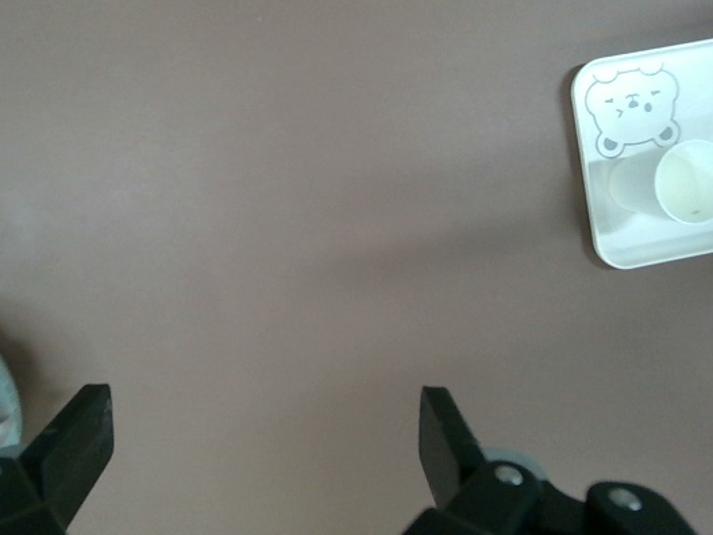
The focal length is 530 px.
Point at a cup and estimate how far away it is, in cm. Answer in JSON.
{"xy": [690, 181], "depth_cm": 48.3}
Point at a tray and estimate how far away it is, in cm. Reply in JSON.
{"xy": [619, 231], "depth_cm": 54.9}
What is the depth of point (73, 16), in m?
0.516
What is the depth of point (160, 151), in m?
0.525
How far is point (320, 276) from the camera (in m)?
0.539
